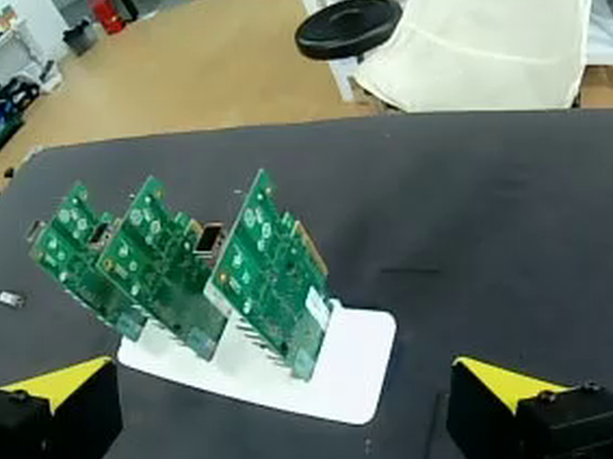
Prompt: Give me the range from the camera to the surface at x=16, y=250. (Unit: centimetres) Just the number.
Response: 57

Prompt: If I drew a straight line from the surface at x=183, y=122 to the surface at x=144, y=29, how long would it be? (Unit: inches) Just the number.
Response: 84

